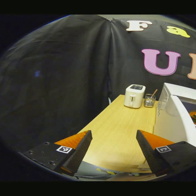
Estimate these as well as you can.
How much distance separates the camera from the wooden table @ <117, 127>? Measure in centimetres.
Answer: Looks like 40.6 centimetres.
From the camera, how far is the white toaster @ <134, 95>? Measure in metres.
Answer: About 0.515 metres from the camera.
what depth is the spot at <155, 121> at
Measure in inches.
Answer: 15.1 inches or so.
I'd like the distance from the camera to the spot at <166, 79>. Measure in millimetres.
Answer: 513 millimetres from the camera.
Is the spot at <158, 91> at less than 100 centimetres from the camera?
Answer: Yes
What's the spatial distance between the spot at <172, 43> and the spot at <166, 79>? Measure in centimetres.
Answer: Somewhere around 36.9 centimetres.
